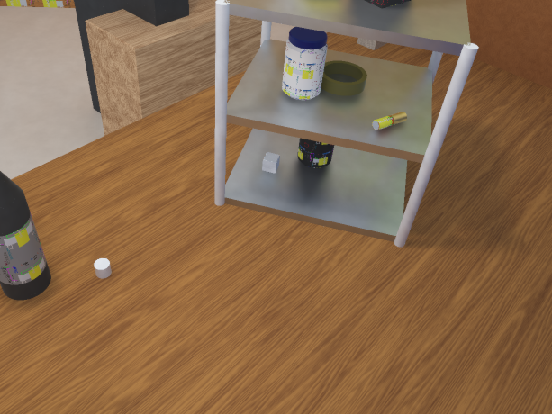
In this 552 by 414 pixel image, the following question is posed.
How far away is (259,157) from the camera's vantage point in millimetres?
1129

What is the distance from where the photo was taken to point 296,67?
901 millimetres

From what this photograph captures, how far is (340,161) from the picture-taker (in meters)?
1.144

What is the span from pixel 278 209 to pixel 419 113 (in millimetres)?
320

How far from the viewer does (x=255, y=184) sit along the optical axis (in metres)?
1.062

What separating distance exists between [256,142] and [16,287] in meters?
0.581

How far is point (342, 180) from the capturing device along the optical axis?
3.597 ft

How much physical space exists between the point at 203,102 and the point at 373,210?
21.24 inches

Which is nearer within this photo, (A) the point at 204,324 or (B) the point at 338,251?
(A) the point at 204,324

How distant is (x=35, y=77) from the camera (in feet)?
8.612

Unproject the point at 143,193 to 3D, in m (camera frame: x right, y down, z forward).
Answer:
(-0.268, -0.027, 1.038)

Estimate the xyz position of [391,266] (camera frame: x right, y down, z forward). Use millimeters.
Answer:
(213, 110, 953)

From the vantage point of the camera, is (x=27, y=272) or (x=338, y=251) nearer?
(x=27, y=272)

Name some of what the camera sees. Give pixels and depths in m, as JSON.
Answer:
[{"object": "bottle", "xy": [4, 222], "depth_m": 0.718}, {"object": "cylinder", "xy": [103, 268], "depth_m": 0.863}]

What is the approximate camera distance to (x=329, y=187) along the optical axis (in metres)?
1.075

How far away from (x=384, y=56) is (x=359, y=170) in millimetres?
611

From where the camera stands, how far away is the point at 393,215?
1030mm

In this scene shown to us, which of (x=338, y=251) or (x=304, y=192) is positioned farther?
(x=304, y=192)
